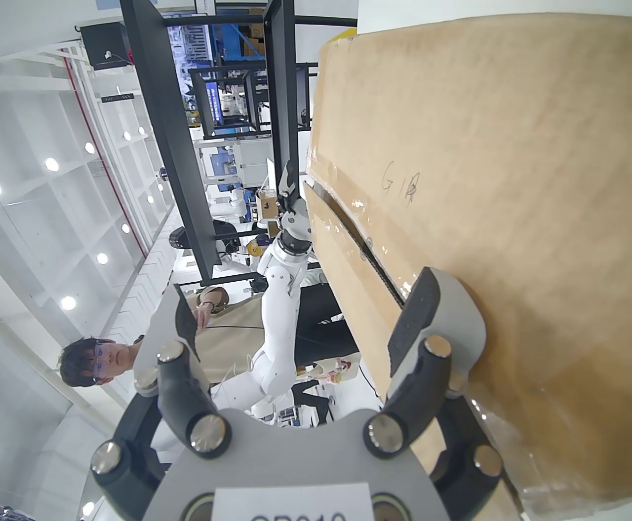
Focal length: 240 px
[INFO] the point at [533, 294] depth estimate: 66 mm.
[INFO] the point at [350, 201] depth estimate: 196 mm.
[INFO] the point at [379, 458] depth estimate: 50 mm.
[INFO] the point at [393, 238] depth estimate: 137 mm.
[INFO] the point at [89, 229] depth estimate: 4060 mm.
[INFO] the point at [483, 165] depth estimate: 79 mm.
